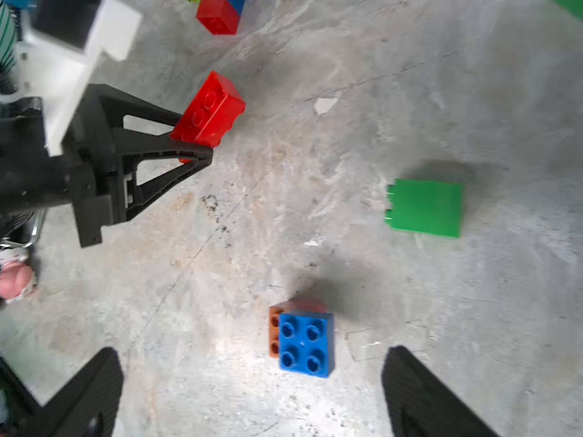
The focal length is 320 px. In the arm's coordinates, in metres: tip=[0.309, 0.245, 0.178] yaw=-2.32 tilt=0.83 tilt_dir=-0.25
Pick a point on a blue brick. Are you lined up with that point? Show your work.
Blue brick: at (304, 335)
Where the gripper would land if it went straight down: (353, 306)
Gap right in the image ≈ -0.020 m
Gap up in the image ≈ -0.011 m
Image right, in the arm's axes = (cos(yaw), sin(yaw)) = (cos(-2.32), sin(-2.32)) = (-0.681, -0.732)
Image up, in the arm's axes = (-sin(yaw), cos(yaw)) = (0.732, -0.681)
Move = gap right * image right + gap up * image up = -0.020 * (-0.681, -0.732) + (-0.011) * (0.732, -0.681) = (0.006, 0.022) m
New position = tip + move = (0.309, 0.245) + (0.006, 0.022) = (0.315, 0.267) m
Length of the move = sqrt(0.006^2 + 0.022^2) = 0.023 m
Lined up (within 0.02 m)? 0.023 >= 0.02, so no
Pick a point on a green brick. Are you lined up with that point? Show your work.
Green brick: at (426, 201)
Where the gripper would land if it went straight down: (353, 306)
Gap right in the image ≈ 0.055 m
Gap up in the image ≈ 0.066 m
Image right, in the arm's axes = (cos(yaw), sin(yaw)) = (cos(-2.32), sin(-2.32)) = (-0.681, -0.732)
Image up, in the arm's axes = (-sin(yaw), cos(yaw)) = (0.732, -0.681)
Move = gap right * image right + gap up * image up = 0.055 * (-0.681, -0.732) + 0.066 * (0.732, -0.681) = (0.011, -0.085) m
New position = tip + move = (0.309, 0.245) + (0.011, -0.085) = (0.320, 0.160) m
Length of the move = sqrt(0.011^2 + (-0.085)^2) = 0.086 m
Lined up (within 0.02 m)? 0.086 >= 0.02, so no
